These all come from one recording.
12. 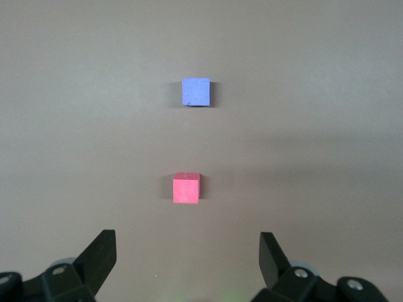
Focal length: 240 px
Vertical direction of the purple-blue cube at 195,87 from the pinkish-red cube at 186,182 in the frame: up
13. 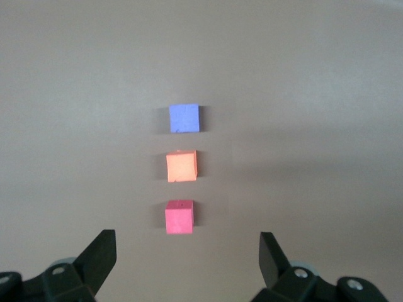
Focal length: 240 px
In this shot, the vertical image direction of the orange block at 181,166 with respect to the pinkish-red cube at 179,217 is up.
